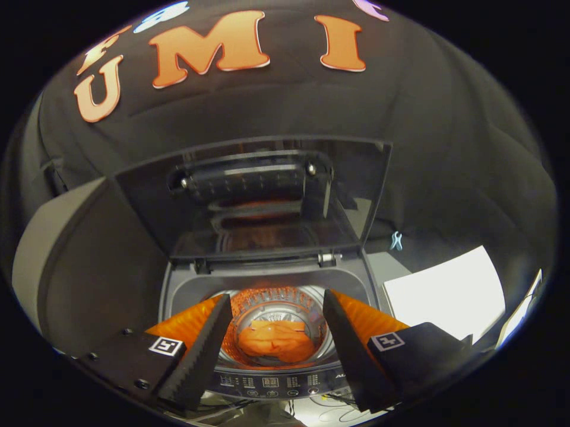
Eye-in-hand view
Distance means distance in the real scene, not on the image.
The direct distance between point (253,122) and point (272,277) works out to five hundred twenty-eight millimetres.
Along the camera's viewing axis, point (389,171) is seven hundred fifty-nine millimetres out.
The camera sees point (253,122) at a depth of five hundred forty-eight millimetres.
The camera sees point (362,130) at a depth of six hundred eight millimetres.
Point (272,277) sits three hundred twenty-four millimetres from the camera.
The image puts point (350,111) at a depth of five hundred fifty millimetres.
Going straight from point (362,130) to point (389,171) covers two hundred seventy-five millimetres.
